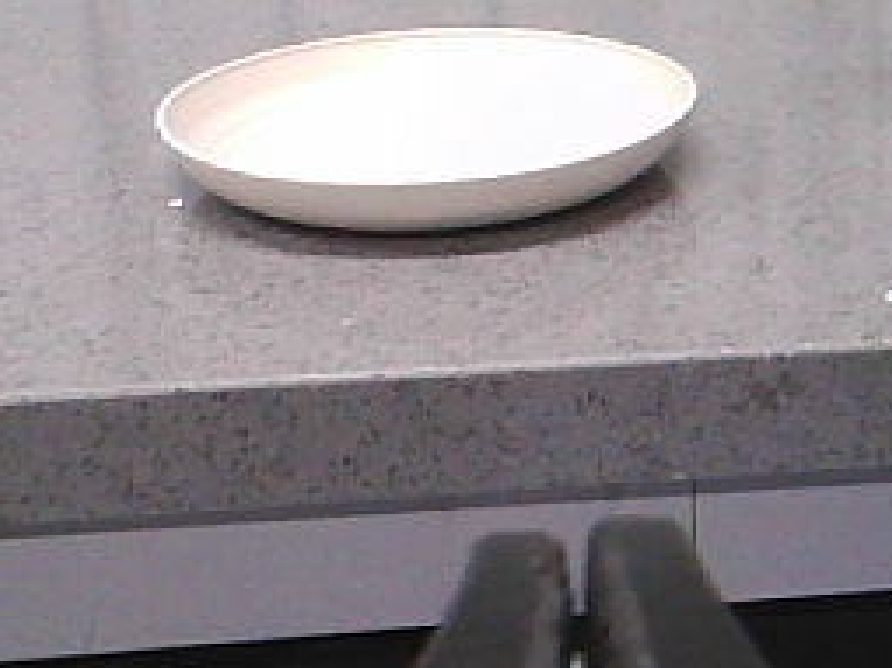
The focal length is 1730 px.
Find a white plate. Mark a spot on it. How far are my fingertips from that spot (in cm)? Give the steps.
Where the fingertips would meet: pixel (572, 640), depth ≈ 12.0 cm
White plate: pixel (404, 131), depth ≈ 67.0 cm
Ahead = object depth - fingertip depth = 67.0 - 12.0 = 55.0 cm
Right of the fingertips ≈ -6.4 cm
Down from the fingertips ≈ -5.9 cm
Straight-line distance = √(ahead² + right² + down²) = √(55.0² + (-6.4)² + (-5.9)²) = 55.7 cm
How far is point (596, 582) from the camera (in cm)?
10.8
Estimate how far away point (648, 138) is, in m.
0.58
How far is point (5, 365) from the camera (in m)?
0.49
